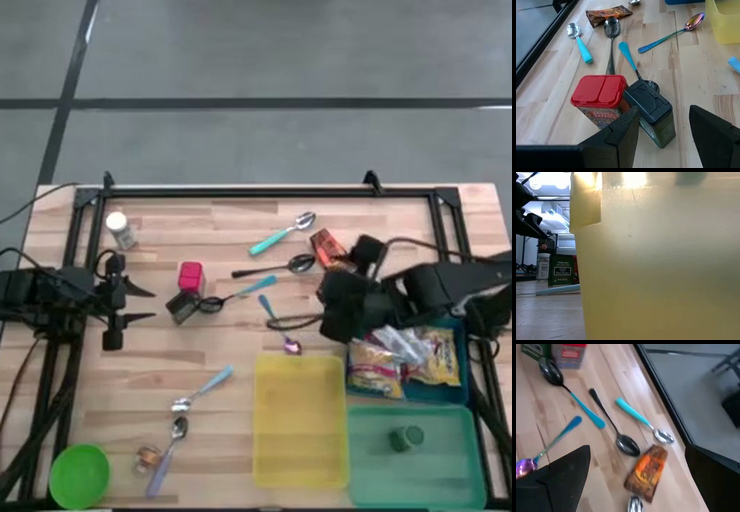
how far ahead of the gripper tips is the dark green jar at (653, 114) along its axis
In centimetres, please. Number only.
4.0
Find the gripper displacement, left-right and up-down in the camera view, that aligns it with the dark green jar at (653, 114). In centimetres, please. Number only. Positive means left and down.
(+0.7, +2.6)
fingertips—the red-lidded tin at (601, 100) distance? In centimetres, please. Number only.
9.7
